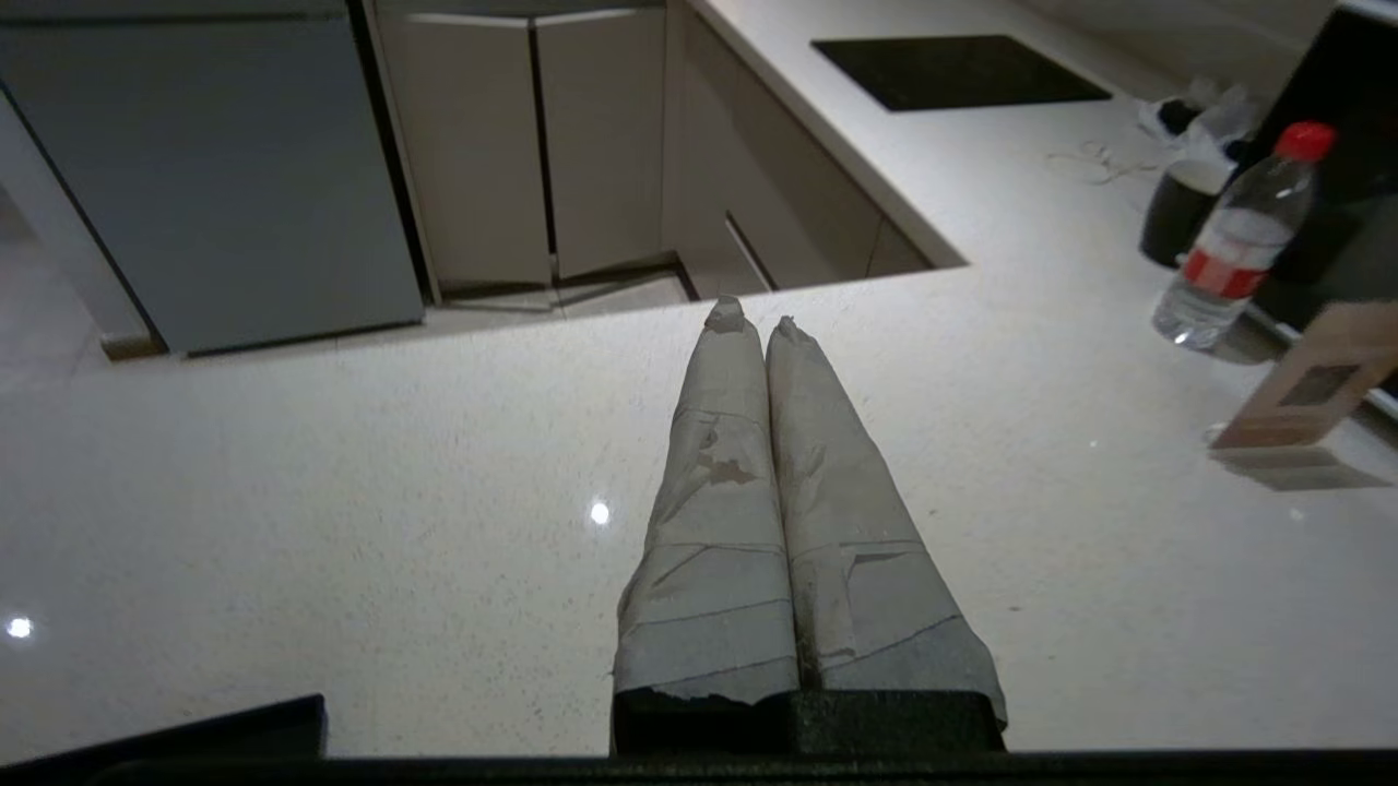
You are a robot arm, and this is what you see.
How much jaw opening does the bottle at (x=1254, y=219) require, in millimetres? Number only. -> 63
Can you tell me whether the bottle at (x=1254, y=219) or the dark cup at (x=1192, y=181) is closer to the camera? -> bottle
